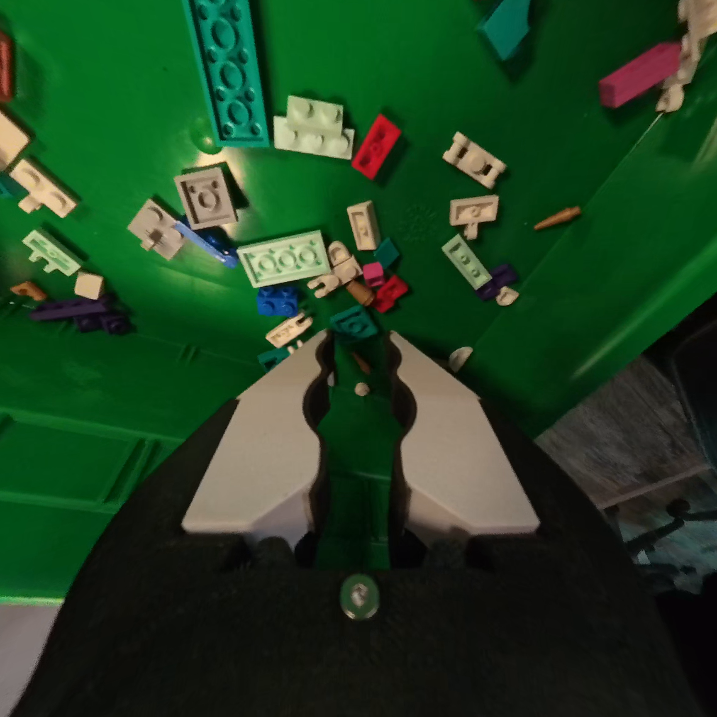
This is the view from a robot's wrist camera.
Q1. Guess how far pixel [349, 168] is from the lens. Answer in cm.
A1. Roughly 11.6 centimeters.

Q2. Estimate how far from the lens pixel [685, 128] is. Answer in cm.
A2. Roughly 10.1 centimeters.

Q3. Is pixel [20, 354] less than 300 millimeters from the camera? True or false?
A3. True.

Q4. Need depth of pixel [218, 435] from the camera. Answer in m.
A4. Roughly 0.083 meters.

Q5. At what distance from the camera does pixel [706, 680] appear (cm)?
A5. Roughly 14.9 centimeters.

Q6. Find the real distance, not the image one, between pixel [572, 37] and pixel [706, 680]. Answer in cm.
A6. Roughly 26.7 centimeters.

